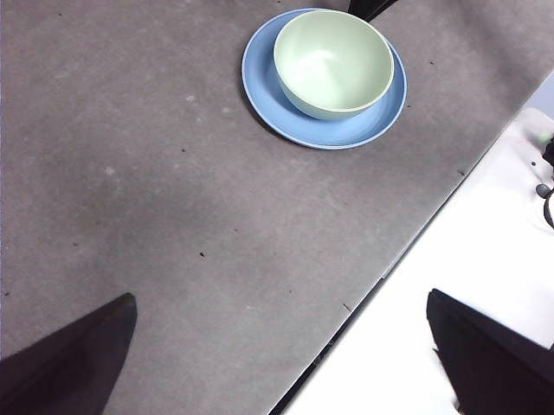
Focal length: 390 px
> Is the spot at (212, 278) nearer than 20 centimetres to the camera or not? Yes or no?
No.
> Depth of the green bowl at pixel (334, 62) from the viewer? Roughly is fine.
I'd say 50 centimetres.
> Depth-wise, which is further back, the spot at (270, 251) or the spot at (518, 122)?
The spot at (518, 122) is the farther one.
> Give me the depth of the spot at (13, 290). Roughly is fine.
Maybe 37 centimetres.
> Nearer to camera: the spot at (389, 394), or the spot at (103, 79)?
I'd say the spot at (389, 394).
